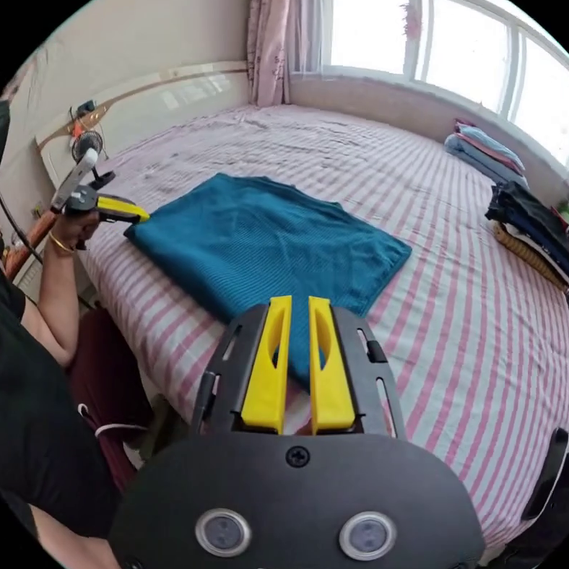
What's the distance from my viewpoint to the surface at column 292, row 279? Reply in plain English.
In this image, the depth of the surface at column 292, row 279 is roughly 33.4 cm.
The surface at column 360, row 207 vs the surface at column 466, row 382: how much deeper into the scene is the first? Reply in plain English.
The surface at column 360, row 207 is farther from the camera than the surface at column 466, row 382 by 27.9 cm.
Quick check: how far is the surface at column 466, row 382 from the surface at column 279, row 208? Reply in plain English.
Between the surface at column 466, row 382 and the surface at column 279, row 208, the distance is 49.6 cm.
